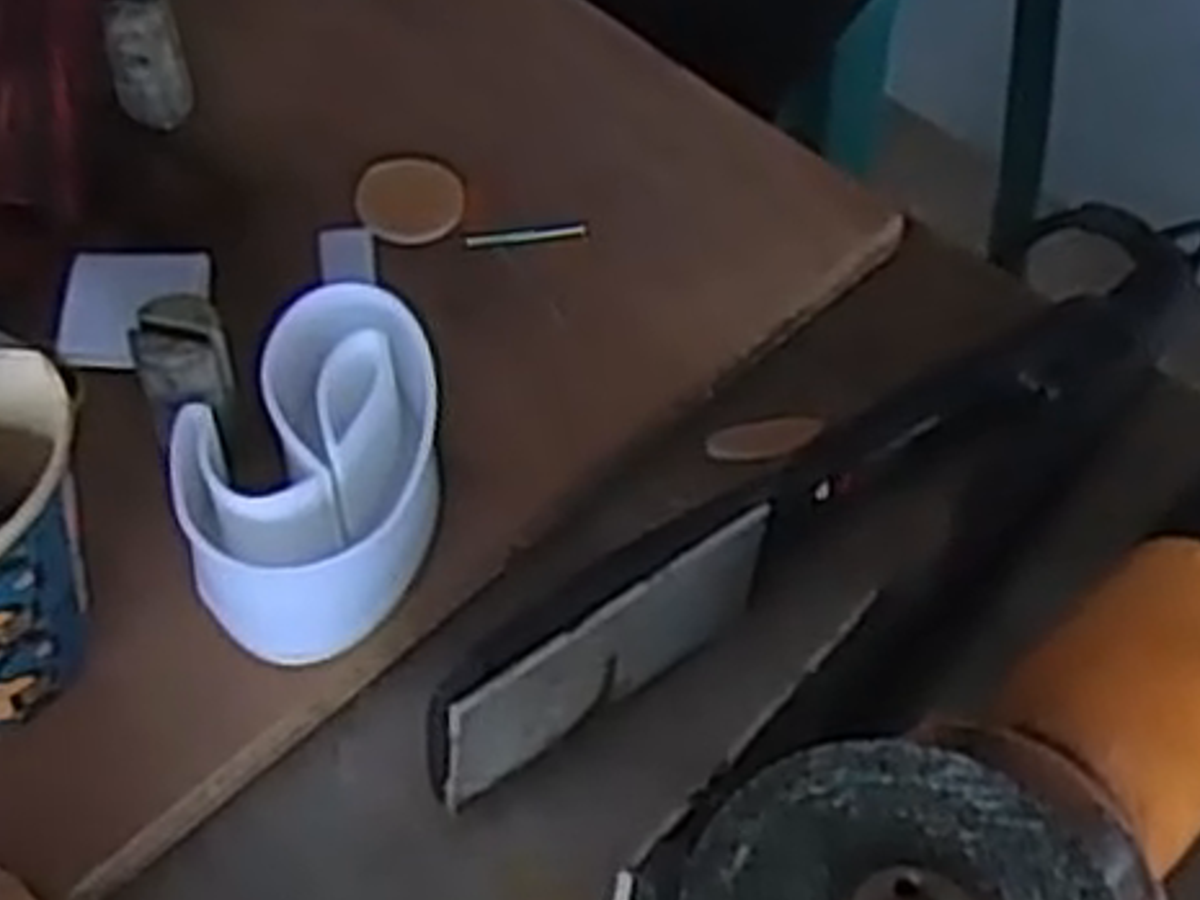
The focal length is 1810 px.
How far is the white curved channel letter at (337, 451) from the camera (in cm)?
48.2
